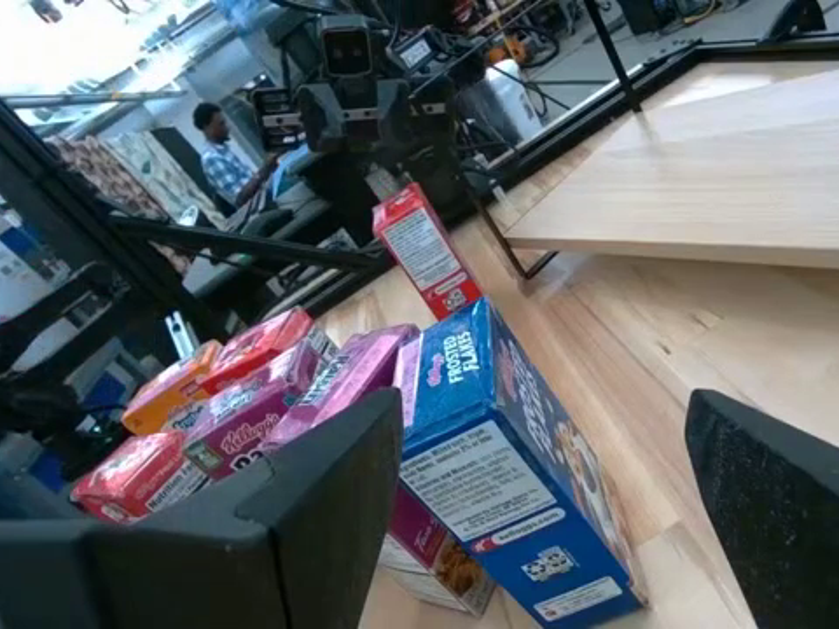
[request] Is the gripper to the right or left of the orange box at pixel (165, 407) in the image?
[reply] right
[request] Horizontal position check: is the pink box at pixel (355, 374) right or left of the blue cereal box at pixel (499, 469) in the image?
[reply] left
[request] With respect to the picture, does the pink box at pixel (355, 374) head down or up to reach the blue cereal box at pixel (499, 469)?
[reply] down
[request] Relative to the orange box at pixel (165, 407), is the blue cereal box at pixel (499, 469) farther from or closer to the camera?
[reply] closer
